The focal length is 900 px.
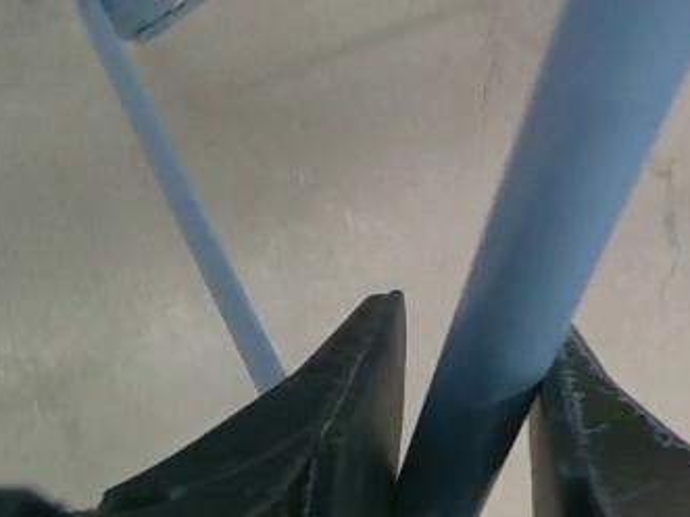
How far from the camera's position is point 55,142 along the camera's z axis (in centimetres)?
25.4

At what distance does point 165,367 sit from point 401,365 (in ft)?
0.433

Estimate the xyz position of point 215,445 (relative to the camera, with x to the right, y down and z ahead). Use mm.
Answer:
(-12, 18, 92)

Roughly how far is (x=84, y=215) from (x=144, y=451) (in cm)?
6.4

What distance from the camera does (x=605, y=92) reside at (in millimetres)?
77

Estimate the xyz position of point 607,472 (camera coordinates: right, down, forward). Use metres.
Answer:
(0.023, 0.019, 0.078)

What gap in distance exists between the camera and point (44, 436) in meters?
0.246

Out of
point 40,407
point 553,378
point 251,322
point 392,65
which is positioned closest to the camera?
point 553,378

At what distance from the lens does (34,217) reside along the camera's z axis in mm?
250

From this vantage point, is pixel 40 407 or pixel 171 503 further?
pixel 40 407

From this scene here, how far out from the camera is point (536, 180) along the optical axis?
0.285ft

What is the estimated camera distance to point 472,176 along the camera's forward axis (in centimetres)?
30.5

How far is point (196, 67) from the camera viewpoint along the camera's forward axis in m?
0.271

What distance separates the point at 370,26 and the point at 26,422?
0.152 metres

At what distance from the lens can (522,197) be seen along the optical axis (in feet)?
0.293

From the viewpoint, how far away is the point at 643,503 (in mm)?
70

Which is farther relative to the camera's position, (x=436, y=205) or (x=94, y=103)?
(x=436, y=205)

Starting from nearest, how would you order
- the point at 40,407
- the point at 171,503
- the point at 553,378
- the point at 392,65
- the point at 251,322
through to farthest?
the point at 171,503 < the point at 553,378 < the point at 40,407 < the point at 251,322 < the point at 392,65

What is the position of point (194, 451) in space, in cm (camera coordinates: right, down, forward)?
(-1.3, 1.8, 9.1)

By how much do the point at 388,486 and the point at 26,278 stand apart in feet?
0.502

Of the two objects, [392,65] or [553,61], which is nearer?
[553,61]

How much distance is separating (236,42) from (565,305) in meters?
0.200
